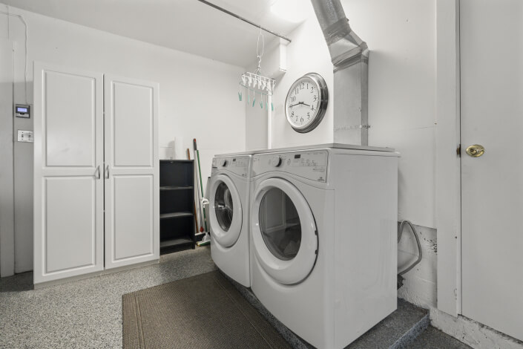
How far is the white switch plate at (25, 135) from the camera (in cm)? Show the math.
Edge pixels: (17, 136), (33, 136)
Real size ≈ 15.7 cm
Size in pixels = 33 − 17 = 16 px
Focal length ≈ 230 px
Depth = focal length × real size / size in pixels = 230 × 15.7 / 16 = 225.7 cm
